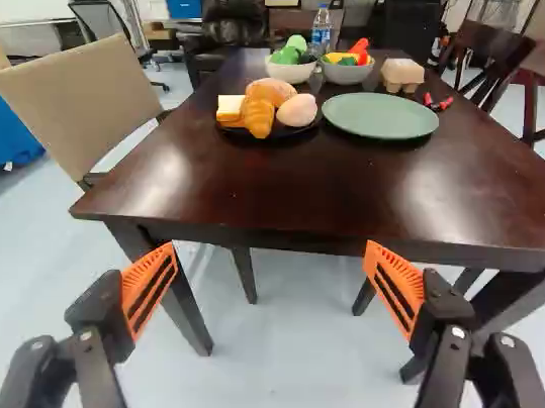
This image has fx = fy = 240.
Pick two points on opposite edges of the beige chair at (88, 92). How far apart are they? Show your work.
True span ≈ 39.4 cm
Opposite edges: (34, 137), (135, 54)
Apparent span = √((135 - 34)² + (137 - 54)²) = 131 px
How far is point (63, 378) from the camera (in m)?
0.11
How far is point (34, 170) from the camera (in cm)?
176.0
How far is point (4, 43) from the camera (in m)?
3.88
